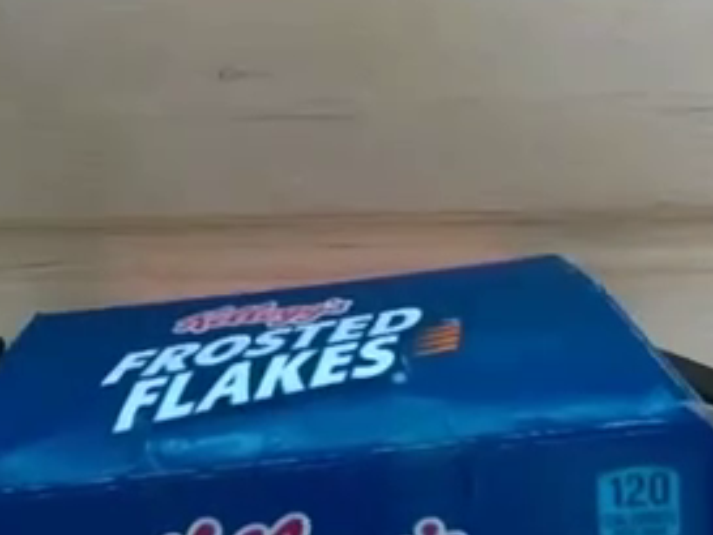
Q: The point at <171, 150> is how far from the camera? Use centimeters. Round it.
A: 10 cm, roughly.
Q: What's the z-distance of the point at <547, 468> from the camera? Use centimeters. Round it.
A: Roughly 8 cm from the viewpoint.
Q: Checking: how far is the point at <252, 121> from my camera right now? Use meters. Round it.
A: Its depth is about 0.10 m.
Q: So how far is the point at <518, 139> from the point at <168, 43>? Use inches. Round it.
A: The distance is about 2 in.
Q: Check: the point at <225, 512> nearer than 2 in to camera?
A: no
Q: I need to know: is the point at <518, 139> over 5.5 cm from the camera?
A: yes
